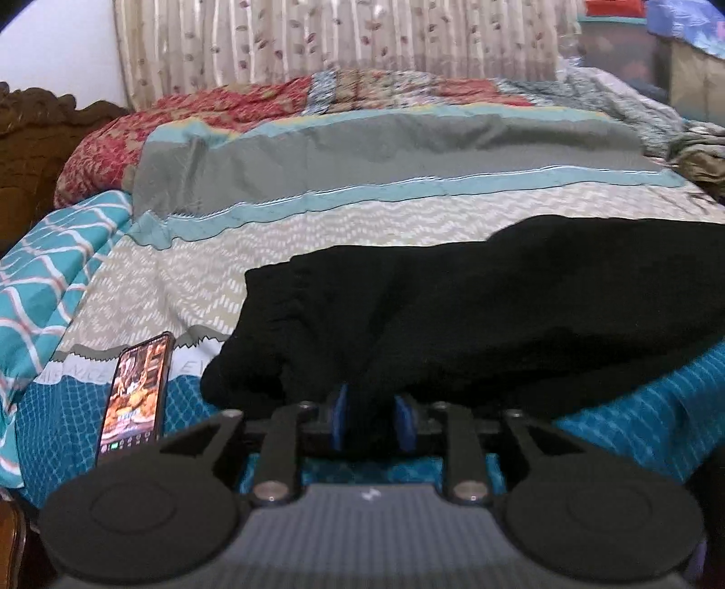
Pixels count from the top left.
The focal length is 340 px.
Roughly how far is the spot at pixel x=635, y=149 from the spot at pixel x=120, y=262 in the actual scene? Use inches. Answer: 48.7
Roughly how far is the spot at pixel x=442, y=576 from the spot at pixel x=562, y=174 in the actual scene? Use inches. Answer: 27.1
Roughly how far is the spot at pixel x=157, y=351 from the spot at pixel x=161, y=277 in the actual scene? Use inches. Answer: 7.2
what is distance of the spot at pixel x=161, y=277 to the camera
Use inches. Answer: 16.6
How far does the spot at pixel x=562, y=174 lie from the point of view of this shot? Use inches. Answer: 21.2
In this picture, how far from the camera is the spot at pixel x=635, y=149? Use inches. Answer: 24.9
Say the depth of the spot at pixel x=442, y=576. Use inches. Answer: 1.5
